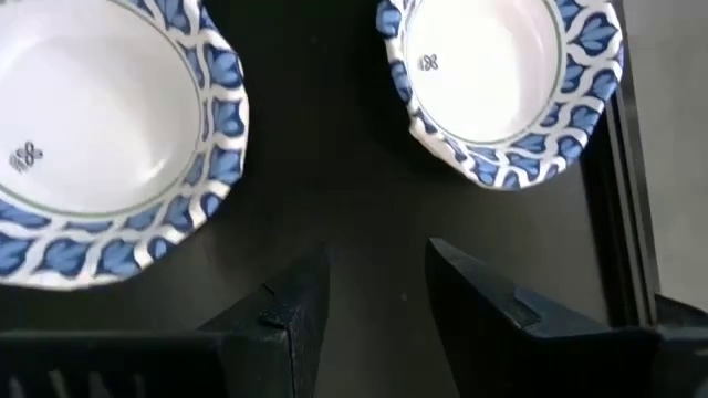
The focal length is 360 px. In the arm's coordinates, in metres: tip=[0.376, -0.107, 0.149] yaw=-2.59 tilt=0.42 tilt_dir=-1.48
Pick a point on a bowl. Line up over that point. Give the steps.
Bowl: pixel (507, 64)
Where the gripper would land: (328, 227)
Gap right in the image: about 0.138 m
Gap up in the image: about 0.125 m
Image right, in the arm's axes = (cos(yaw), sin(yaw)) = (cos(-2.59), sin(-2.59)) = (-0.852, -0.524)
Image up, in the arm's axes = (-sin(yaw), cos(yaw)) = (0.524, -0.852)
Move = gap right * image right + gap up * image up = 0.138 * (-0.852, -0.524) + 0.125 * (0.524, -0.852) = (-0.052, -0.179) m
Goal = tip + move = (0.376, -0.107) + (-0.052, -0.179) = (0.324, -0.286) m
Length of the move = sqrt((-0.052)^2 + (-0.179)^2) = 0.186 m
Lined up already (within 0.02 m)? 0.186 >= 0.02, so no
